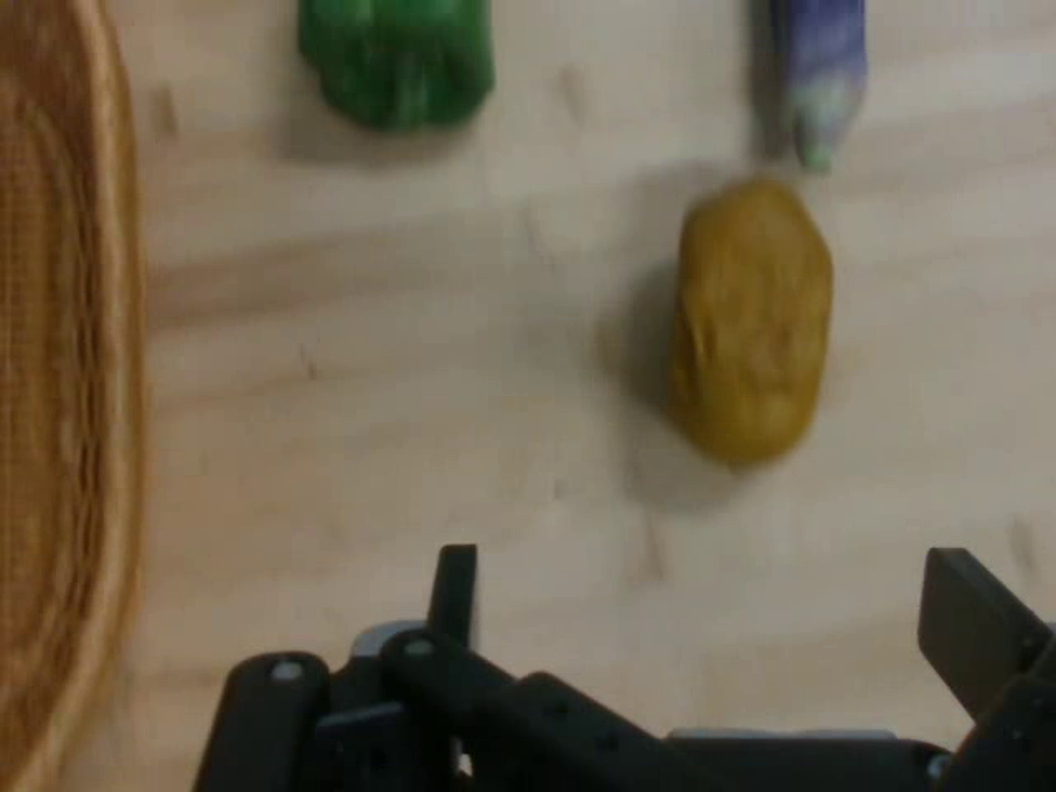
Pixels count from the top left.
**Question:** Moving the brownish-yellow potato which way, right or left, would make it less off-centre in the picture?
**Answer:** Left.

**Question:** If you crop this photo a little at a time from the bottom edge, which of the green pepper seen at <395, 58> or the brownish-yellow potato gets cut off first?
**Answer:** The brownish-yellow potato.

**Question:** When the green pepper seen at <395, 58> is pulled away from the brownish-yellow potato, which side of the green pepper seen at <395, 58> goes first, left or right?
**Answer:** Left.

